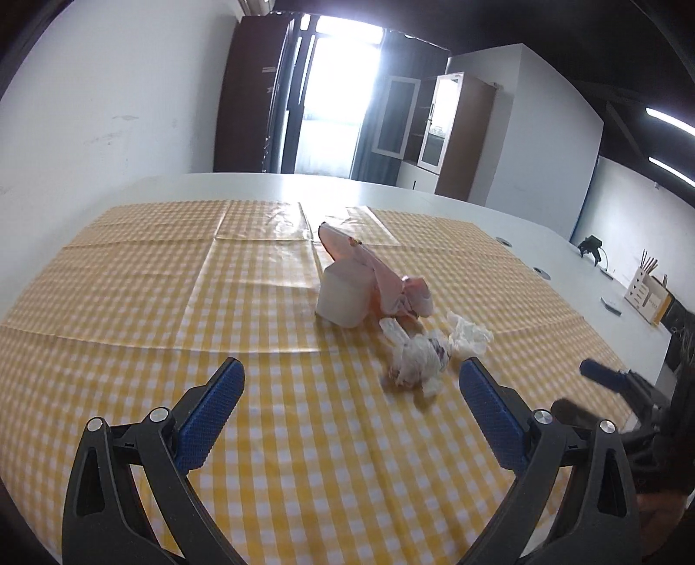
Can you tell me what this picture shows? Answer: A robot gripper with blue finger pads reaches over a table with a yellow and white checked cloth, where a white cup-like item, a pink wrapper and some crumpled white pieces lie, with a bright window and cabinets behind.
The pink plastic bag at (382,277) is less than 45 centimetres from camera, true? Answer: yes
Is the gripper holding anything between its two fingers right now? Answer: No, it's empty
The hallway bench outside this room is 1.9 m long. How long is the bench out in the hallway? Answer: The hallway bench is 1.9 m long.
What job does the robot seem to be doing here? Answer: Clearing rubbish off a table
